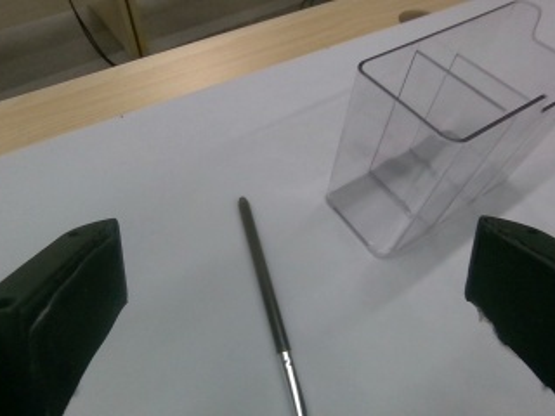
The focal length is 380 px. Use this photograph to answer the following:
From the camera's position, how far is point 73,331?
2.69 inches

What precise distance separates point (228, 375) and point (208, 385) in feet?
0.034

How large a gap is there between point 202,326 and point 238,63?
0.893 feet

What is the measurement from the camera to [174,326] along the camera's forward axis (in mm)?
201

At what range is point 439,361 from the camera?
0.200 meters

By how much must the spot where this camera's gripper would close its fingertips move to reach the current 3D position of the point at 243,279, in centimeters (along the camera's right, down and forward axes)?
(-2.4, 3.5, 10.5)

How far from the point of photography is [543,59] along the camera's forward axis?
223 mm

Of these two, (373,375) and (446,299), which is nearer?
(373,375)

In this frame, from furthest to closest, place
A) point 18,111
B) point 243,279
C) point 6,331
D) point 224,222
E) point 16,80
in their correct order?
point 16,80 → point 18,111 → point 224,222 → point 243,279 → point 6,331

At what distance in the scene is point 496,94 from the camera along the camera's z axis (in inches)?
8.08

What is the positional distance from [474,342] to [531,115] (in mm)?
120

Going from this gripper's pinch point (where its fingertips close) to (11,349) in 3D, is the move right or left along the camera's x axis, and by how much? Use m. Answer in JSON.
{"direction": "left", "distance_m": 0.045}

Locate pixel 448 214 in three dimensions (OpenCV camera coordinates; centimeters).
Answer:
(10.6, 0.4, 23.9)

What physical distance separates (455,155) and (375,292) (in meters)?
0.096

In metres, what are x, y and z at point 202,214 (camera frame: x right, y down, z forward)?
(-0.049, 0.004, 0.243)

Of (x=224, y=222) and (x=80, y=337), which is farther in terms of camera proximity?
(x=224, y=222)

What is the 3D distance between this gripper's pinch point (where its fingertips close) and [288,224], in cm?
12.9

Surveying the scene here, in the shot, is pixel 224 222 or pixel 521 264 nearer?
pixel 521 264

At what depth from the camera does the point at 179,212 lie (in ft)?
0.796

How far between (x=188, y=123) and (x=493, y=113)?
0.666ft

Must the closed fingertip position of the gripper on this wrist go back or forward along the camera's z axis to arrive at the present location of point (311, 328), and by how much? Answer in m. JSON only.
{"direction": "forward", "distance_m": 0.092}

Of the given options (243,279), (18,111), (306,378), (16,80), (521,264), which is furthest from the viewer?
(16,80)

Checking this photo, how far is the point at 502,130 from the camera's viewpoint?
17.0cm

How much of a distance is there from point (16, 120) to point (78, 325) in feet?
1.066

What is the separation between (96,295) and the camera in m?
0.076

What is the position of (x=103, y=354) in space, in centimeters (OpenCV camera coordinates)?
(-9.0, 7.6, 19.0)

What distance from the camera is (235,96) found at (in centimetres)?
31.1
